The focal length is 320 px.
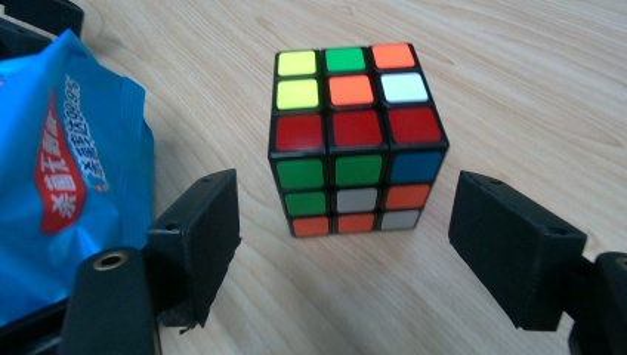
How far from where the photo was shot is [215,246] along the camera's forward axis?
0.08m

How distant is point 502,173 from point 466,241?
0.09m

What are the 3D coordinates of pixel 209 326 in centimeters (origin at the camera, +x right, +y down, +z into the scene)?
(-4.0, 5.7, 12.3)

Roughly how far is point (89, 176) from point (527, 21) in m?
0.28

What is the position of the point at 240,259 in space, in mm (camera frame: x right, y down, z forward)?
(-31, 35, 138)

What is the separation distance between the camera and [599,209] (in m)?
0.14

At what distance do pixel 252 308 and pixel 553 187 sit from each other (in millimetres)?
147

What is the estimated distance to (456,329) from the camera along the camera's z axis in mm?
117

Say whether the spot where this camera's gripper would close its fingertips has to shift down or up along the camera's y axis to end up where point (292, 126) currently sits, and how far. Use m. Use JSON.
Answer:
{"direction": "up", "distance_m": 0.025}

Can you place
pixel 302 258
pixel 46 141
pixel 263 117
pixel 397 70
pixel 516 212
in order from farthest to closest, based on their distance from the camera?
pixel 263 117, pixel 302 258, pixel 397 70, pixel 46 141, pixel 516 212

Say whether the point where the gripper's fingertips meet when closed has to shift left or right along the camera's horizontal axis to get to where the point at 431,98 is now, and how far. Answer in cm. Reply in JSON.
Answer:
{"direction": "right", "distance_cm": 3.1}

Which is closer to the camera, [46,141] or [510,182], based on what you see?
[46,141]

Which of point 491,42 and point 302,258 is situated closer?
point 302,258

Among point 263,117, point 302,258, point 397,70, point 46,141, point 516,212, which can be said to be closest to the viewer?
point 516,212

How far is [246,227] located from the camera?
14.7 centimetres

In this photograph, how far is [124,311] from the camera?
2.03 inches

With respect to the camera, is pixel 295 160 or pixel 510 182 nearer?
pixel 295 160

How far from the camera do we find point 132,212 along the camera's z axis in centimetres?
11.0

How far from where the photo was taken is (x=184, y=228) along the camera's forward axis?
0.07 meters

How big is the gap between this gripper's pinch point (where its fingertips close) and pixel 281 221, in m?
0.04

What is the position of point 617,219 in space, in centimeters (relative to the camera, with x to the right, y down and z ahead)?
(13.2, 1.8, 13.8)

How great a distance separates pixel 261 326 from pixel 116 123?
9.9 centimetres

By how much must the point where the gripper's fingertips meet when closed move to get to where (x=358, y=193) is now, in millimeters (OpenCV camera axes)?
(7, -3, 1)

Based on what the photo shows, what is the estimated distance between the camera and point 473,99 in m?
0.19

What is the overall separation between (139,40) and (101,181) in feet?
0.64

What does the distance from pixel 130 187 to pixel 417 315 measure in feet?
0.38

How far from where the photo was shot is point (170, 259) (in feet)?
0.22
